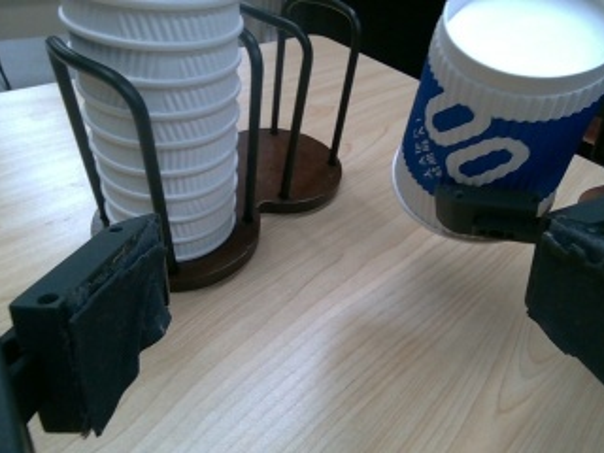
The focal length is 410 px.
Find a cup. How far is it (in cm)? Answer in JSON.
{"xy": [527, 53], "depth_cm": 14.2}
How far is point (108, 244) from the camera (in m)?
0.077
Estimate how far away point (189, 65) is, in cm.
17.3
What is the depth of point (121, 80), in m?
0.162
